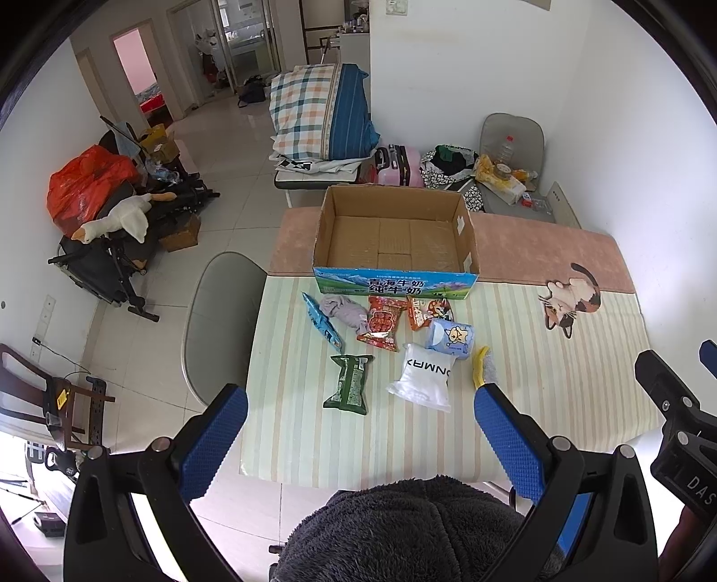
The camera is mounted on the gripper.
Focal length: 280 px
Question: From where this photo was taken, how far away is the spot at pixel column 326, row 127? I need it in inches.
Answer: Seen from the camera, the spot at pixel column 326, row 127 lies at a depth of 44.4 inches.

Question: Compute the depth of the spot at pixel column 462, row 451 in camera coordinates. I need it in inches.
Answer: From where the picture was taken, the spot at pixel column 462, row 451 is about 18.8 inches away.

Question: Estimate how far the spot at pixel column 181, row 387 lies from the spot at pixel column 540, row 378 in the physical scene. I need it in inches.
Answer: distance from the spot at pixel column 540, row 378 to the spot at pixel column 181, row 387 is roughly 63.9 inches

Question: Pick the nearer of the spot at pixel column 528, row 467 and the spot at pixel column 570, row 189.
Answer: Measured from the camera, the closer of the spot at pixel column 528, row 467 and the spot at pixel column 570, row 189 is the spot at pixel column 528, row 467.

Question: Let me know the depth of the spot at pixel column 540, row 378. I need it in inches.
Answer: From the lens, the spot at pixel column 540, row 378 is about 20.9 inches away.

